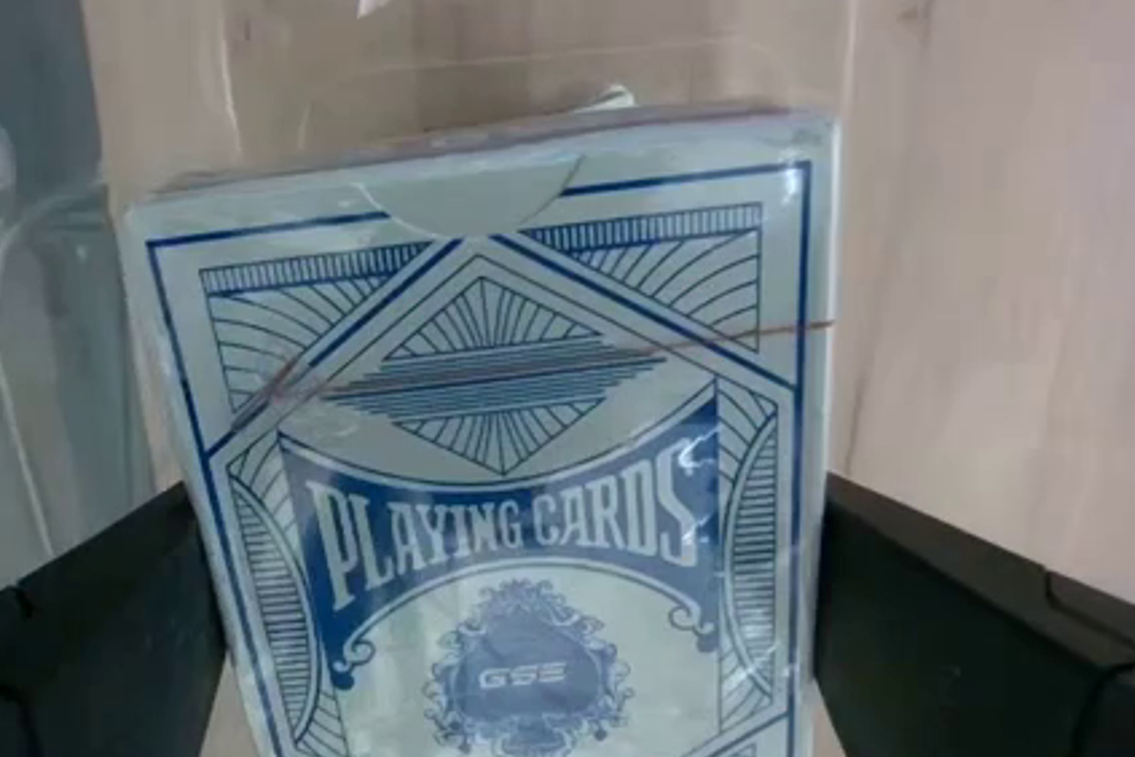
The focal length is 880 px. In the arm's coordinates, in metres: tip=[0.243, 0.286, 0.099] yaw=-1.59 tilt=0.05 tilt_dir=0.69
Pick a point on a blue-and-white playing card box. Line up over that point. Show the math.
Blue-and-white playing card box: pixel (484, 328)
Going straight down, the gripper lands at: (524, 515)
Offset right in the picture ≈ -0.006 m
Offset up in the picture ≈ 0.029 m
Picture right, in the arm's axes = (cos(yaw), sin(yaw)) = (cos(-1.59), sin(-1.59)) = (-0.019, -1.000)
Picture up, in the arm's axes = (-sin(yaw), cos(yaw)) = (1.000, -0.019)
Move = offset right × picture right + offset up × picture up = -0.006 × (-0.019, -1.000) + 0.029 × (1.000, -0.019) = (0.029, 0.005) m
Target = tip + move = (0.243, 0.286) + (0.029, 0.005) = (0.272, 0.291) m
Distance to move = √(0.029² + 0.005²) = 0.029 m
Already lined up (within 0.02 m)? 0.029 ≥ 0.02, so no
